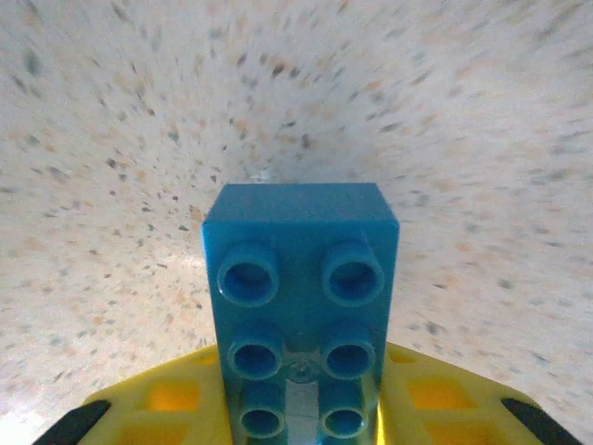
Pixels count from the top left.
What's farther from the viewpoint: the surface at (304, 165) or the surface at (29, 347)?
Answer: the surface at (29, 347)
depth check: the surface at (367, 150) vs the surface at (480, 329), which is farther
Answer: the surface at (480, 329)
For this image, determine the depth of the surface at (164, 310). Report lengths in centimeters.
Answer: 11.9 centimetres
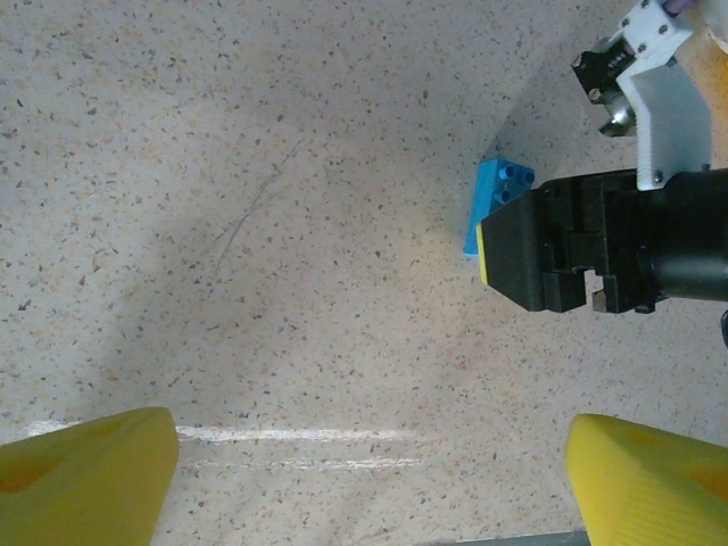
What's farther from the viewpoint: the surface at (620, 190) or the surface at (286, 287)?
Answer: the surface at (286, 287)
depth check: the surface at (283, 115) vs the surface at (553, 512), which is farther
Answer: the surface at (553, 512)
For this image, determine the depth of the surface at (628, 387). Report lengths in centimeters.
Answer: 37.1 centimetres
